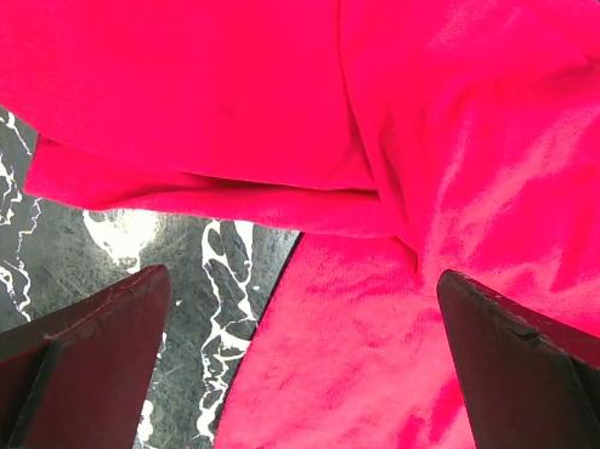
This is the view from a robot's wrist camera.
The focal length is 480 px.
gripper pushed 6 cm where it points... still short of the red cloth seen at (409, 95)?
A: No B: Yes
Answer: B
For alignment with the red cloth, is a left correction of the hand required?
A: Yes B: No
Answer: B
